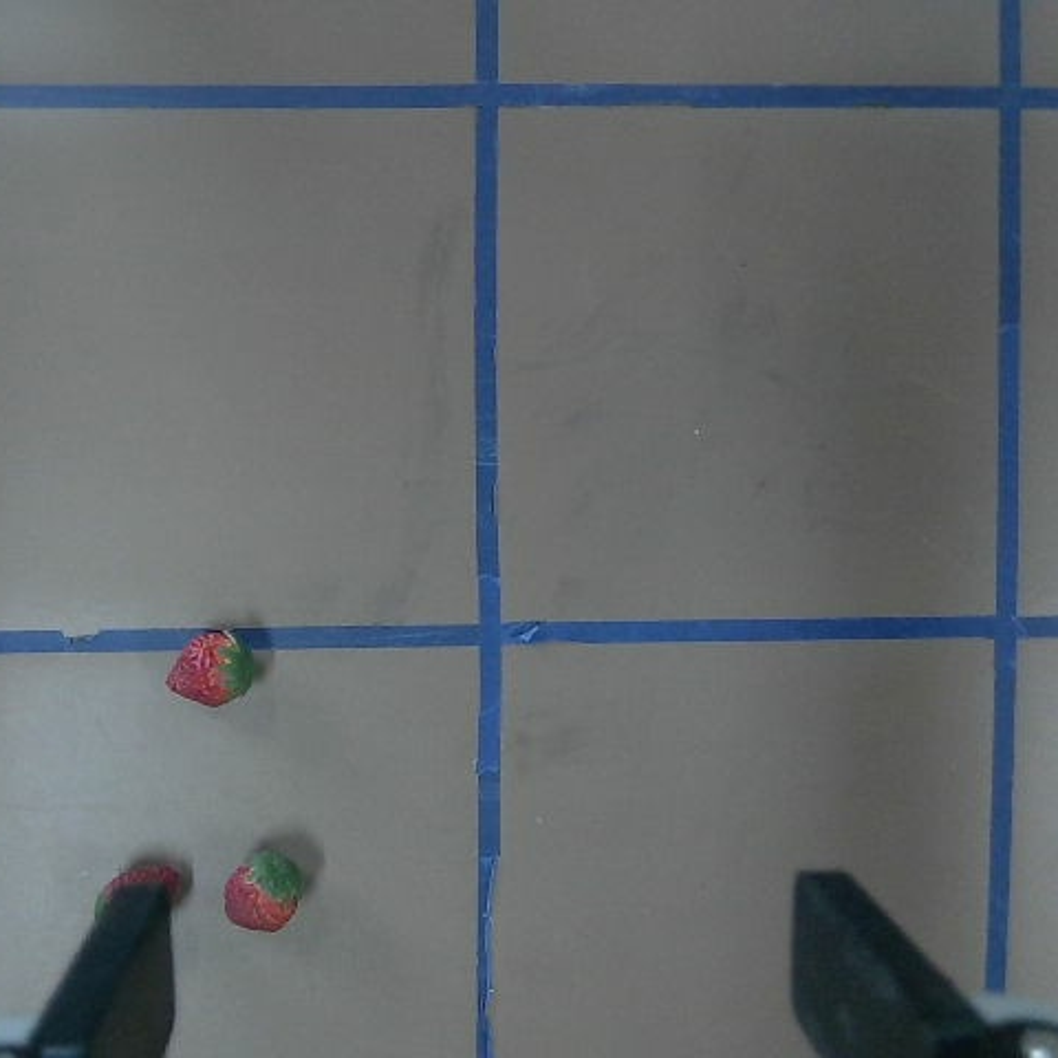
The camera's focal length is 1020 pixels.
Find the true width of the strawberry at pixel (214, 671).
0.030 m

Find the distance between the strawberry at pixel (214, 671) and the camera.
0.431 m

